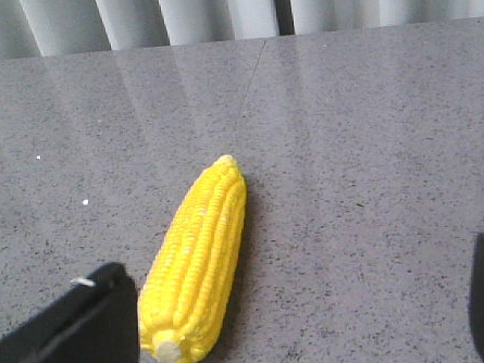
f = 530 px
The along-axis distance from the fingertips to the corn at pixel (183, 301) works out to 0.142 m.
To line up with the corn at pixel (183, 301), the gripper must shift left.
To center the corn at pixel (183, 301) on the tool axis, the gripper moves 0.065 m left and 0.105 m down.
